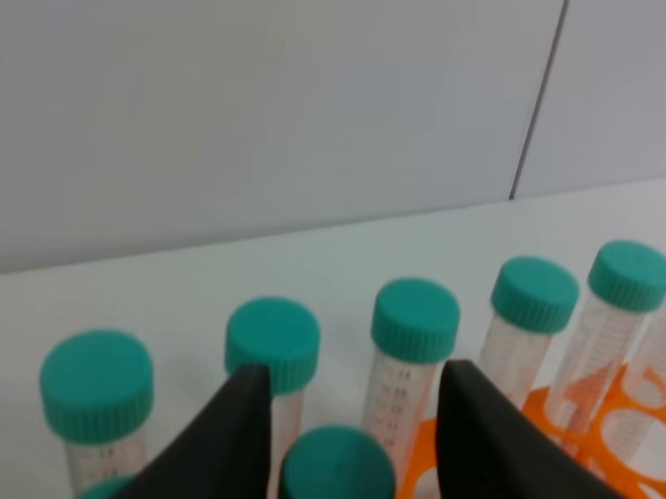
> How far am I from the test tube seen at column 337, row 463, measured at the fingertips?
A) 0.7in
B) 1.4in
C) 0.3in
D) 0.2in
B)
